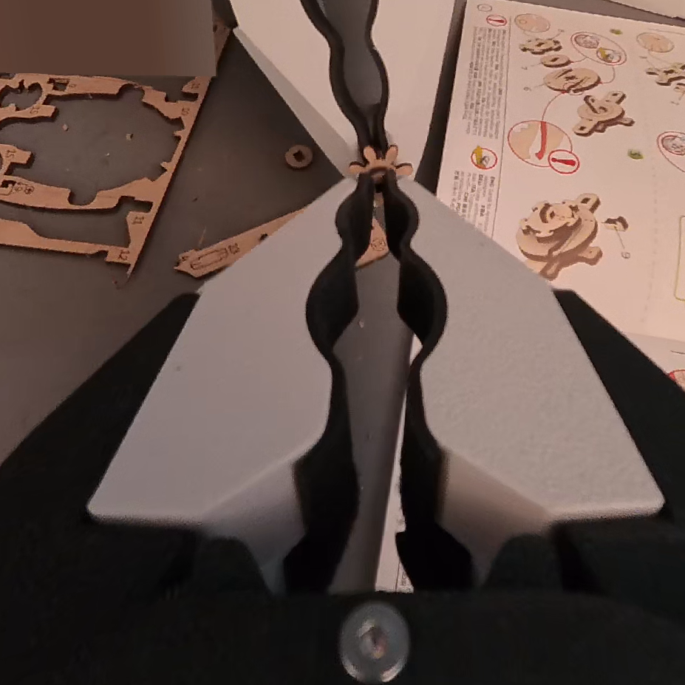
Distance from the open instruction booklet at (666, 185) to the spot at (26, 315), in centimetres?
21.0 centimetres

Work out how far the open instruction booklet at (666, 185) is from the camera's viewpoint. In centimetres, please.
18.4 centimetres

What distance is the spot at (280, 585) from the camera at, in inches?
6.7 inches

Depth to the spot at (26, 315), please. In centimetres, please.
19.6 centimetres

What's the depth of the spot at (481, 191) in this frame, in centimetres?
18.7 centimetres

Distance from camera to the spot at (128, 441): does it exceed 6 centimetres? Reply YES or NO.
YES

